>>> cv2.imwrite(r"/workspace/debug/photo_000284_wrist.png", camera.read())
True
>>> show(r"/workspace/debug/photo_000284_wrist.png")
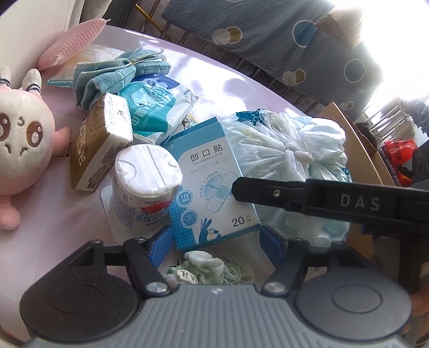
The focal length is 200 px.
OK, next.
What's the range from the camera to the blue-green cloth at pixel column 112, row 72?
16.2 cm.
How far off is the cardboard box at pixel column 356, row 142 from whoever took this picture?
29.0 cm.
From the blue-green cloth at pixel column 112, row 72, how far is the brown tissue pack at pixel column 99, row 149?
9.8 cm.
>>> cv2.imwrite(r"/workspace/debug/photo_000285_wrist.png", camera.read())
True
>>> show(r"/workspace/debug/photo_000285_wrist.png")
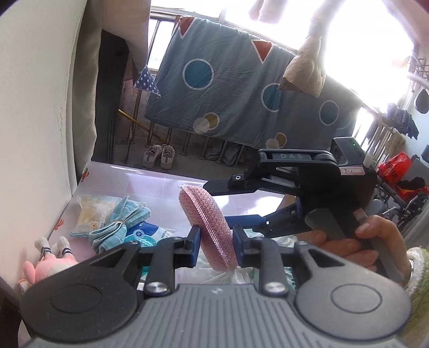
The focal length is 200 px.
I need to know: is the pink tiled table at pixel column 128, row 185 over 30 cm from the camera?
Yes.
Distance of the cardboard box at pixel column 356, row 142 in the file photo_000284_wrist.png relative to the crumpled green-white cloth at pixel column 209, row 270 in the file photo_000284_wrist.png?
32.9 cm.
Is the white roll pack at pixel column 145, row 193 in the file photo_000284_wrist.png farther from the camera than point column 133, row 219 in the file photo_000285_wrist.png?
No.
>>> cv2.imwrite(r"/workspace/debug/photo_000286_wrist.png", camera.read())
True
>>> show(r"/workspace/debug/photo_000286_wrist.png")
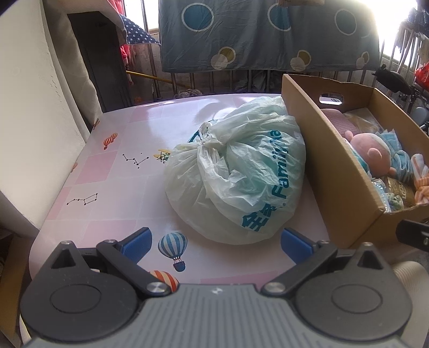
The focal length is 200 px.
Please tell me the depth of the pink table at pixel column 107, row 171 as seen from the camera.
39.0 cm.
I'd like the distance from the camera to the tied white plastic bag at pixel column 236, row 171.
25.2 cm.
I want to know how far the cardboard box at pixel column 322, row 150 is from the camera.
25.9 cm.
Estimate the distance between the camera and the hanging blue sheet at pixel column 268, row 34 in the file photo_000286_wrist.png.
107.6 cm.
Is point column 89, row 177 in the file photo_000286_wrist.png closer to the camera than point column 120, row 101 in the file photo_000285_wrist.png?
Yes.
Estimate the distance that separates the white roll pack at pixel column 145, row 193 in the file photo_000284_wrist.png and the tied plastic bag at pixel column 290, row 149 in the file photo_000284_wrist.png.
14.9 cm.
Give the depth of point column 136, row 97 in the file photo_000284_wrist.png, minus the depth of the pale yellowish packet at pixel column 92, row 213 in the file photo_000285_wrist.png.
-16.5 cm.
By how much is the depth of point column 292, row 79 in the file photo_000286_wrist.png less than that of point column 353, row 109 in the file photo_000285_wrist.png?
98.6 cm.
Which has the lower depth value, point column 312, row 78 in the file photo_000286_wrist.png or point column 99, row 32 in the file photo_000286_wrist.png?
Point column 312, row 78 in the file photo_000286_wrist.png.
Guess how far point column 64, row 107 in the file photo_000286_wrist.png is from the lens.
36.9 cm.
